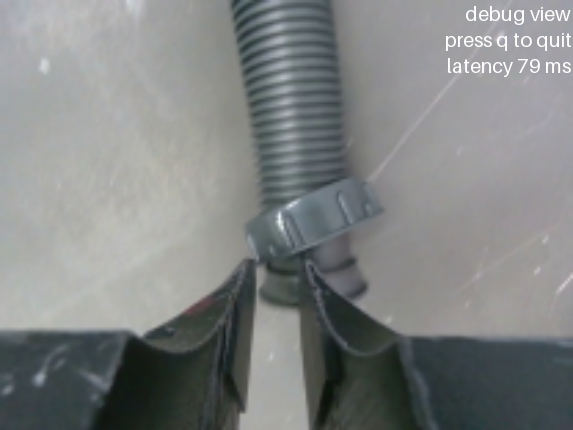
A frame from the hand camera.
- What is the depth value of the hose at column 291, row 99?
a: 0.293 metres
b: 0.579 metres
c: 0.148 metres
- c
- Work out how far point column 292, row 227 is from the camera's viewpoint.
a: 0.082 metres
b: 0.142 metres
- b
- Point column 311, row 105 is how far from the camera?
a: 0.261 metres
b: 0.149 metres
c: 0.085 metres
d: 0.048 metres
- b
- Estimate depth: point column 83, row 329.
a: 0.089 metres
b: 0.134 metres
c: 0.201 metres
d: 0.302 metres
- c
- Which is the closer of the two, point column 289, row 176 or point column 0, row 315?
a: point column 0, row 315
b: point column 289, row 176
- b
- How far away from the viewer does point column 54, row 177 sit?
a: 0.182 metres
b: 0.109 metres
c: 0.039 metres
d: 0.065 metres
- a
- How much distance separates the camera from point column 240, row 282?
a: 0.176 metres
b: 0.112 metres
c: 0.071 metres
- b
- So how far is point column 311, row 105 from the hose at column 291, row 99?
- 0.009 metres
